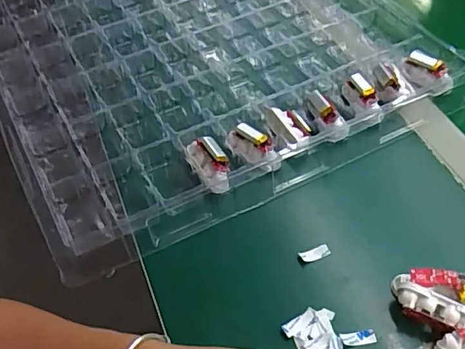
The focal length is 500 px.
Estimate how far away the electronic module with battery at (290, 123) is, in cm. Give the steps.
Edge pixels: (271, 107), (300, 142)
Actual span ≈ 4.6 cm
Span in the image = sqrt((300 - 271)^2 + (142 - 107)^2) = 45 px
Depth = focal length * actual span / span in the image = 500 * 4.6 / 45 = 51.1 cm
